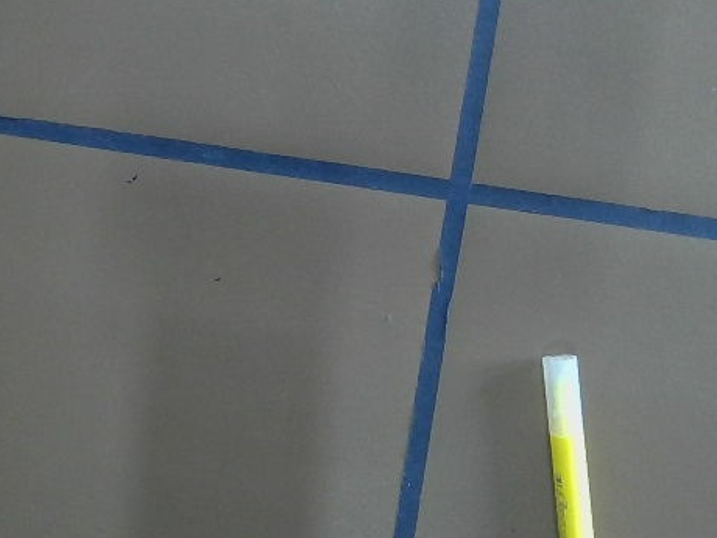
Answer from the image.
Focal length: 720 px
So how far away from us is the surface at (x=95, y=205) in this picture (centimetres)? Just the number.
35.6
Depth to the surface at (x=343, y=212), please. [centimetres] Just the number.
35.0
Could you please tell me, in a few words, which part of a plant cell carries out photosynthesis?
The chloroplast
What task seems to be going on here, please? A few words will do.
Possibly reaching for the yellow and white stick
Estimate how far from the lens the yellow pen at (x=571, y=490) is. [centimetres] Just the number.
34.2
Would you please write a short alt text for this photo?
Yellow and white stick beside crossing blue lines
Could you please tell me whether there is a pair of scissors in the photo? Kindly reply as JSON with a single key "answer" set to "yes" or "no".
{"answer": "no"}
